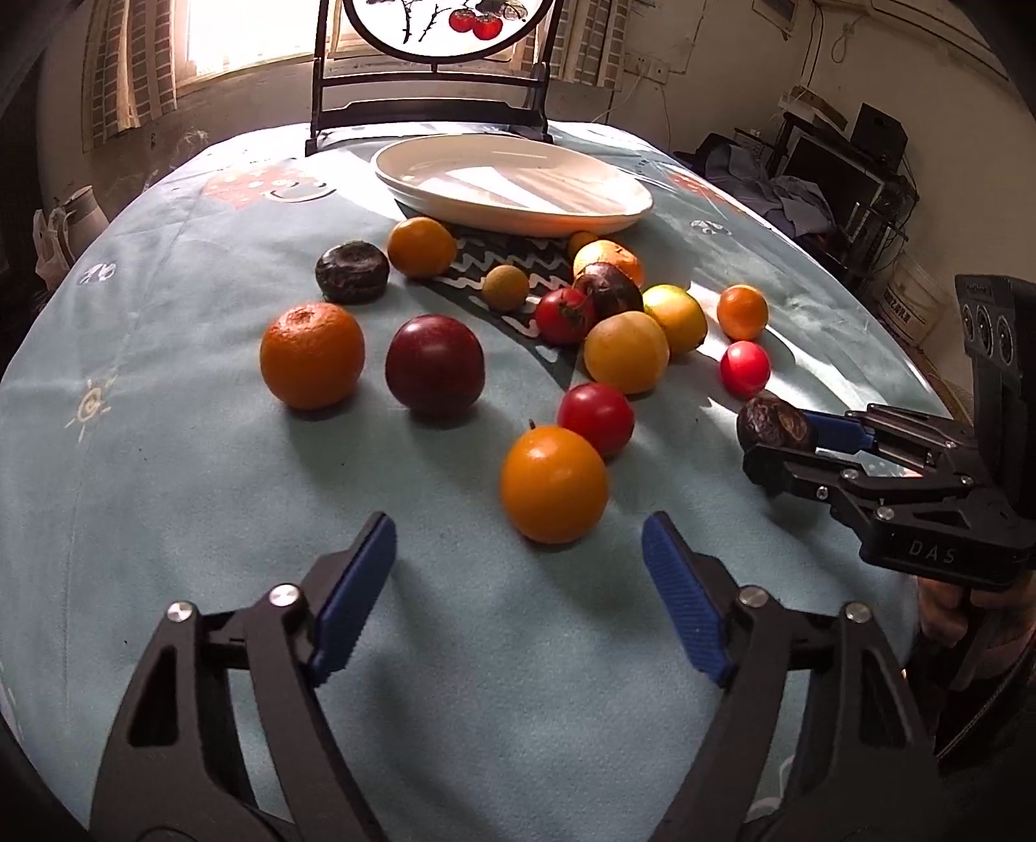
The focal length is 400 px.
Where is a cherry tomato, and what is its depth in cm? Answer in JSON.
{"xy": [595, 410], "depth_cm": 14.6}
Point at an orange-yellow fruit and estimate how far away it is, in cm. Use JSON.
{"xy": [743, 314], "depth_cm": 22.7}
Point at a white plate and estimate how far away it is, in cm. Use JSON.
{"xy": [491, 182], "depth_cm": 34.1}
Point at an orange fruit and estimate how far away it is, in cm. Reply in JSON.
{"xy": [311, 352], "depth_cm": 13.2}
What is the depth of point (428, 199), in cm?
23.6
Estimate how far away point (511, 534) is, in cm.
13.4
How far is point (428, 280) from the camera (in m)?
0.229
